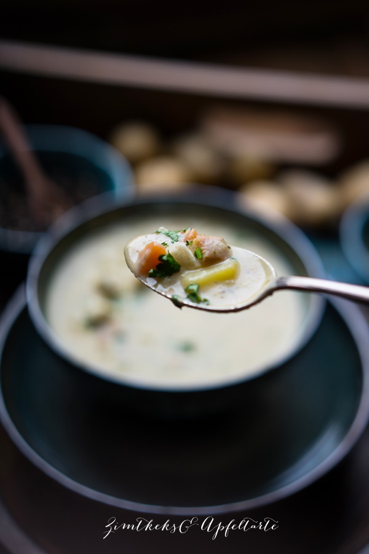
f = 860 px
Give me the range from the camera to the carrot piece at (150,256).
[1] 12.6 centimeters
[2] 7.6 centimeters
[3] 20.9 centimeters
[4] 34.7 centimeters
4
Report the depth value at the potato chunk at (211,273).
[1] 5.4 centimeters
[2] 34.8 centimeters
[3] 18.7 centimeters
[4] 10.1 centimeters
2
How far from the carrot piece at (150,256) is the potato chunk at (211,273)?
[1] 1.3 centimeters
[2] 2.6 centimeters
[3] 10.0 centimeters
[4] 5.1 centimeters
2
